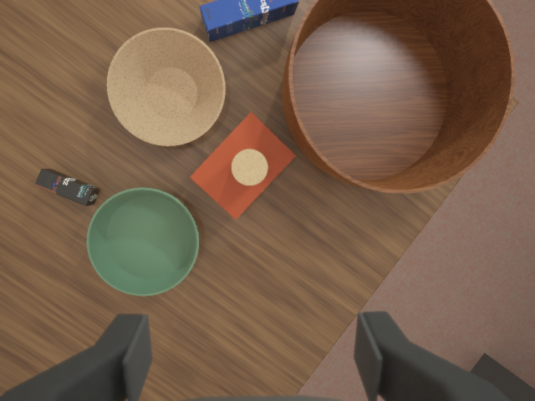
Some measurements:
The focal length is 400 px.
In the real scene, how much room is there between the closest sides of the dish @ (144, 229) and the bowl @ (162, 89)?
approximately 1.6 inches
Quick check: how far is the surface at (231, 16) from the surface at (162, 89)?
approximately 3.8 inches
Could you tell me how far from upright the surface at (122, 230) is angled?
approximately 90°
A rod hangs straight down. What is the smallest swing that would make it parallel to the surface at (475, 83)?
approximately 4°
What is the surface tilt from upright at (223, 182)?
approximately 90°
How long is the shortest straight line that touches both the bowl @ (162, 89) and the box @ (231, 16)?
approximately 0.4 inches
